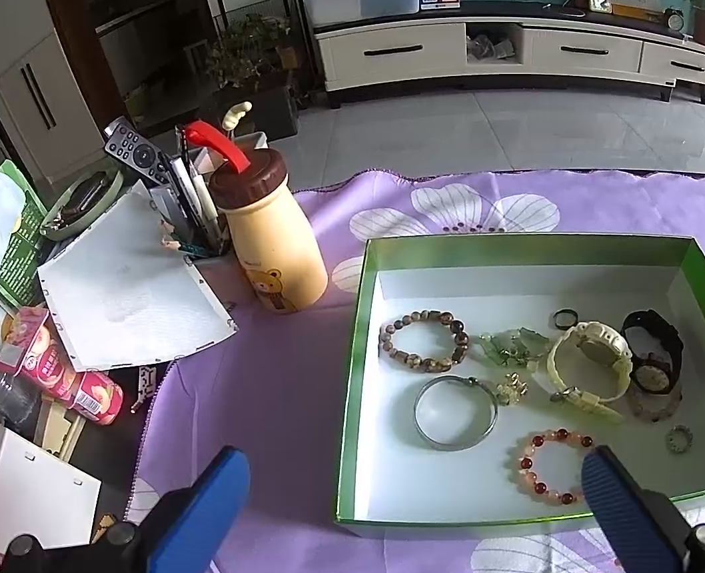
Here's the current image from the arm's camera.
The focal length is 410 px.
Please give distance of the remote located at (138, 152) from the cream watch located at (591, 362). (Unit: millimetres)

roughly 500 millimetres

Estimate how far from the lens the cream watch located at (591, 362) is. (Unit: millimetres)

Somewhere near 272 millimetres.

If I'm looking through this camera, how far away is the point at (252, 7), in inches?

Depth: 61.9 inches.

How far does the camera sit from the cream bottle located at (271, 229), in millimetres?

317 millimetres.

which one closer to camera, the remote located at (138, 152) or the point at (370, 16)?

The remote located at (138, 152), I think.

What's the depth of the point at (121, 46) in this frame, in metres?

Estimated at 2.232 metres.

